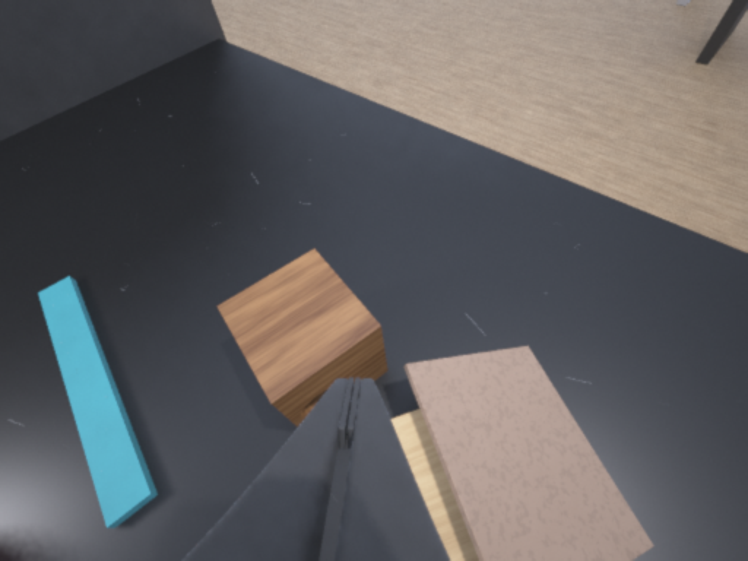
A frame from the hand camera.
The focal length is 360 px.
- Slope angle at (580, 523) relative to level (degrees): 26 deg
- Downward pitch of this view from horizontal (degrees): 55 deg
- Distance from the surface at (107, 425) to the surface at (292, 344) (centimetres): 15.1 centimeters
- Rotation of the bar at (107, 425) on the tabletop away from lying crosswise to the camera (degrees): 50 deg
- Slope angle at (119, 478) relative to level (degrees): 0 deg
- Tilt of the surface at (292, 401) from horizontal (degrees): 90 deg
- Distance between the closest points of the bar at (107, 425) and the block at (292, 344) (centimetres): 8.8 centimeters
